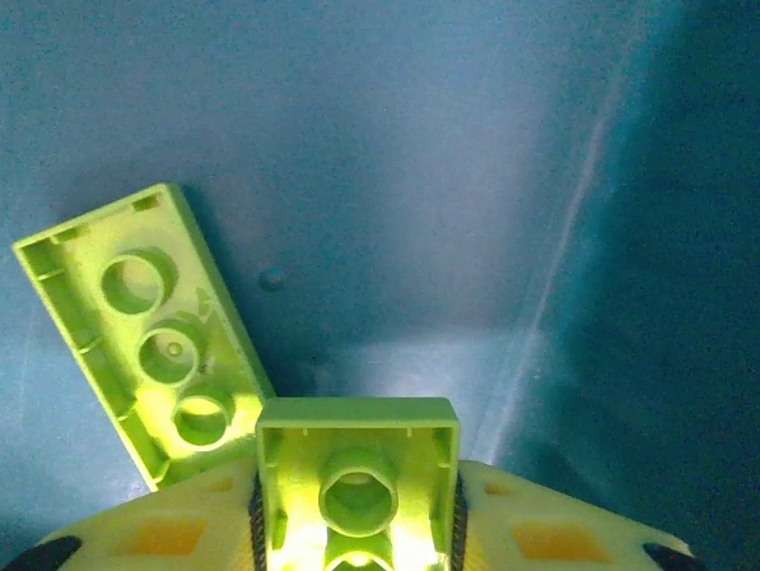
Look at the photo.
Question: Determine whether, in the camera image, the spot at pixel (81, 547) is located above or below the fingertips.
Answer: below

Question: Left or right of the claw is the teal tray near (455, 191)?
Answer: right

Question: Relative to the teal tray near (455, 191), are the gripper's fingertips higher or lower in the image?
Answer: lower

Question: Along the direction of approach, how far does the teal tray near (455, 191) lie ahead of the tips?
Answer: 4.1 centimeters

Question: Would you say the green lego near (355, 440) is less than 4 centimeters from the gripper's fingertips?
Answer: yes

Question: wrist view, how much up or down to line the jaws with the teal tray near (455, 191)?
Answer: 4.5 centimeters up

